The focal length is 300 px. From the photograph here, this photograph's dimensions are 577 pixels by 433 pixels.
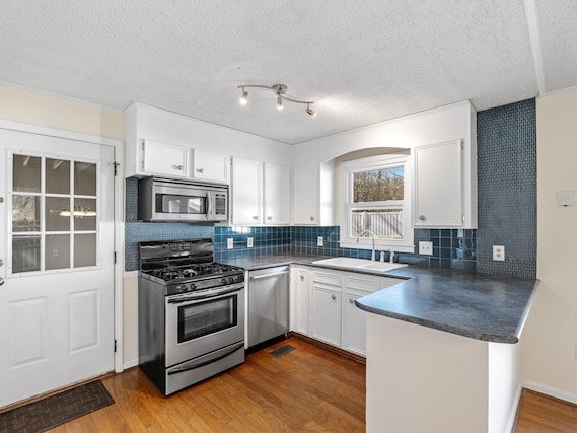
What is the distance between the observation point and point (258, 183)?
11.8ft

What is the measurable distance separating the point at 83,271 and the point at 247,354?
1.71m

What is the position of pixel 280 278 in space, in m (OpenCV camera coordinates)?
(-0.09, 0.69, 3.37)

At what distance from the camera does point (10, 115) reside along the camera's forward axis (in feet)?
7.28

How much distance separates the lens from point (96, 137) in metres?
2.61

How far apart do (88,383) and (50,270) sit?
3.30 feet

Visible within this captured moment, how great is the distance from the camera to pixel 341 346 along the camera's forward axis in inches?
119

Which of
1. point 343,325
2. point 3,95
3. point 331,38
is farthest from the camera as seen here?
point 343,325

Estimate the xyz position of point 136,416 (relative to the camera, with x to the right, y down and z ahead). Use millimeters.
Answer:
(-1076, 1411, 2126)

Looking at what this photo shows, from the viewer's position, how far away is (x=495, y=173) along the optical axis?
263 cm

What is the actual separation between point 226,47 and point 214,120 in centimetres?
132

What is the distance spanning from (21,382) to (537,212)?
13.8ft

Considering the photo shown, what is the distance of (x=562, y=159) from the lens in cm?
233

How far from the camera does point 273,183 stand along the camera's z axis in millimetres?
3768

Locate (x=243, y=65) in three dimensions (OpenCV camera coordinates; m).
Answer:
(-0.29, -0.96, 1.92)

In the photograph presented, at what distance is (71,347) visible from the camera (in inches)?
97.5

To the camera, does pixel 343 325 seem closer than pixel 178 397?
No

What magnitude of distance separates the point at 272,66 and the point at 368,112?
1179 mm

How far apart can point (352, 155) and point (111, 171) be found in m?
2.59

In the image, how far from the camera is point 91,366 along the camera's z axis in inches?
101

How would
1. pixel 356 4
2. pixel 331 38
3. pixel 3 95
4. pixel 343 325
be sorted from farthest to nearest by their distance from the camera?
pixel 343 325, pixel 3 95, pixel 331 38, pixel 356 4

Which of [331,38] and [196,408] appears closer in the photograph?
[331,38]

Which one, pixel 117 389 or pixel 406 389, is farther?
pixel 117 389
